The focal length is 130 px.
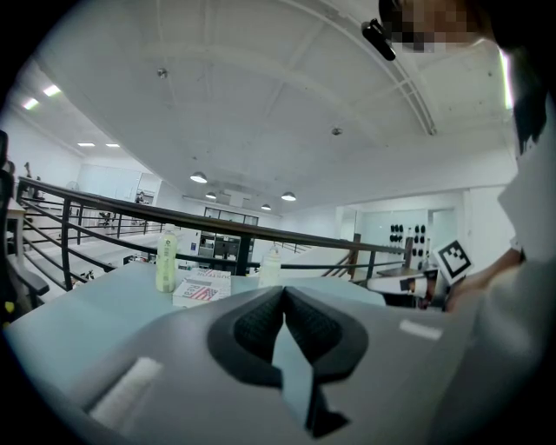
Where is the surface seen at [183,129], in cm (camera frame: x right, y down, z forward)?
(-268.6, -259.4, 270.5)

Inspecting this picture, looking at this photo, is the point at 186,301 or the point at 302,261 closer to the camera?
the point at 186,301

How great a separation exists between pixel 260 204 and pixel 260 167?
274.3 cm

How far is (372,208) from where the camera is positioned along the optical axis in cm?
438.7

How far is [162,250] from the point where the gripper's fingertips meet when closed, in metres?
0.44

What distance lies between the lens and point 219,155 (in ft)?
13.21

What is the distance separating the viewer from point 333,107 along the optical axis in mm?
2038

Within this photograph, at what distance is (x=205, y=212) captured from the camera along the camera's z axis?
21.176ft

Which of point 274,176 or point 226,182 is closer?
point 274,176

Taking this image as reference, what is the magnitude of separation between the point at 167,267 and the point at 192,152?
500.2 centimetres

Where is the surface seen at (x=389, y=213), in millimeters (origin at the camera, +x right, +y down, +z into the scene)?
(3989, -348, 3974)

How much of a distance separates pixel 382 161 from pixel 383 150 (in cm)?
28.7

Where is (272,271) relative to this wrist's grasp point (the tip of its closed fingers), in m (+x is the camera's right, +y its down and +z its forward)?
(-0.039, 0.139, 0.388)

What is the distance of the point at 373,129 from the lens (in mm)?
2234

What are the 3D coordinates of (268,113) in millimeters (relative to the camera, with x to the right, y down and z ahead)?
(-277, -2484, 2459)

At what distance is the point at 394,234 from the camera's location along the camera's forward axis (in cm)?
365.1

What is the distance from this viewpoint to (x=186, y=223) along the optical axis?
606 millimetres

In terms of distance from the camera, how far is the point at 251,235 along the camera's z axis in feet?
2.44

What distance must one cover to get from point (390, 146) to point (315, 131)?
200.8 centimetres

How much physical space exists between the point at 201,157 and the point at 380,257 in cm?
732.9

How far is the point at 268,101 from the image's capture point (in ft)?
7.02

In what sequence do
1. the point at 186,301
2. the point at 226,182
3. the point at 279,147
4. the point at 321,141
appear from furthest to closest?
the point at 226,182 → the point at 279,147 → the point at 321,141 → the point at 186,301

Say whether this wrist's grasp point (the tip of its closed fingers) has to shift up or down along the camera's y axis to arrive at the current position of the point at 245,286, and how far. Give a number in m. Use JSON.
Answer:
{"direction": "down", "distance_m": 0.223}

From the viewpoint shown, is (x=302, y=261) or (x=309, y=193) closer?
(x=302, y=261)

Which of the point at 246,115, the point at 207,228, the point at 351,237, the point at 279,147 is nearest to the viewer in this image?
the point at 207,228

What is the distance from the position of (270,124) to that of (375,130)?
8.238ft

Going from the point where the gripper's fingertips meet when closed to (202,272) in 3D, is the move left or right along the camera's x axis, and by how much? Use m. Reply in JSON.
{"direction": "left", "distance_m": 0.335}
